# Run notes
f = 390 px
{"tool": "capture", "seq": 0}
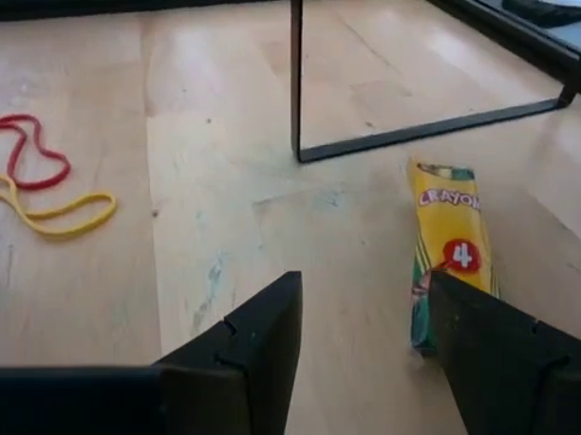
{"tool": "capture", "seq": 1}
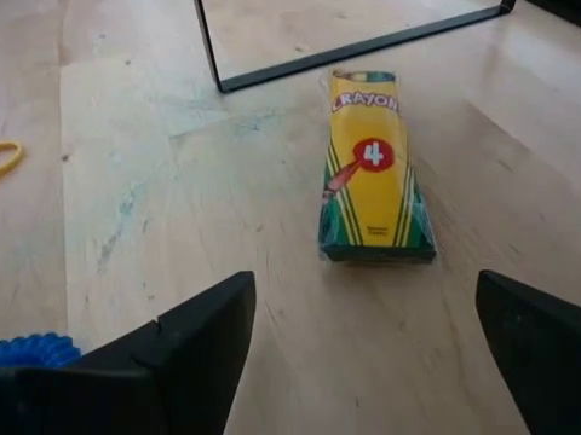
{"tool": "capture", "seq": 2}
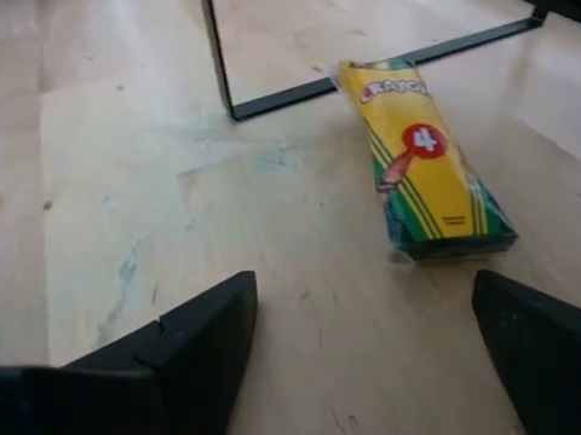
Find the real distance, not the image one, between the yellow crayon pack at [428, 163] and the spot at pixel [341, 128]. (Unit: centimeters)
5 cm
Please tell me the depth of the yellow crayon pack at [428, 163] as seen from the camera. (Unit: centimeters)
12 cm
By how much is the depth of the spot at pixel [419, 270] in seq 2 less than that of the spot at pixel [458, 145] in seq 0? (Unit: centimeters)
11 cm
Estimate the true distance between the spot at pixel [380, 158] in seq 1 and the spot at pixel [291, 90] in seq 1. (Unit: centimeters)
9 cm
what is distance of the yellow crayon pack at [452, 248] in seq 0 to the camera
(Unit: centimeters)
14 cm
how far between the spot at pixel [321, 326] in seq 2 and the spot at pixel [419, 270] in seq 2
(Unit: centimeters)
3 cm
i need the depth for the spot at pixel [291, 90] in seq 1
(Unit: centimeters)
21 cm
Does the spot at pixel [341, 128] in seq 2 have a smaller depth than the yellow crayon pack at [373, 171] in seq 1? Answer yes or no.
No
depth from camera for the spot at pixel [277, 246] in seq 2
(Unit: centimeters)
12 cm
